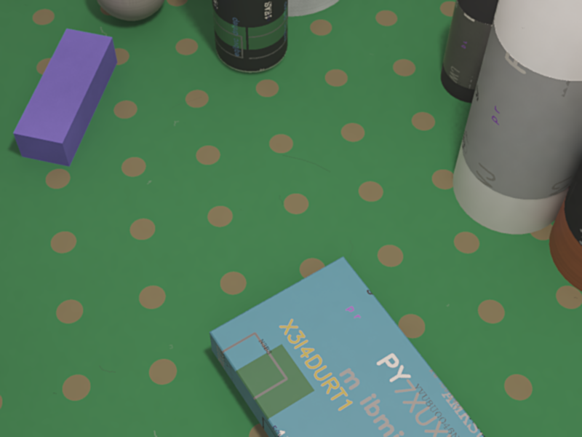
Report the depth value at the block at <66, 97>. Report lengths in meters. 0.649 meters
Figure out the depth difference between the spot at <398, 36> and the closer spot at <535, 124>
Report lengths in meters. 0.187 meters
Compare the spot at <46, 115> with the spot at <371, 371>: which one is closer to the camera? The spot at <371, 371>
Need to know the nearer one: the spot at <383, 357> or the spot at <132, 4>. The spot at <383, 357>
Quick one: depth of the spot at <321, 417>? Report lengths in meters. 0.526 meters
Tell me how far it is between the block at <66, 97> and the spot at <383, 357>. Report lengths in meters. 0.280 meters
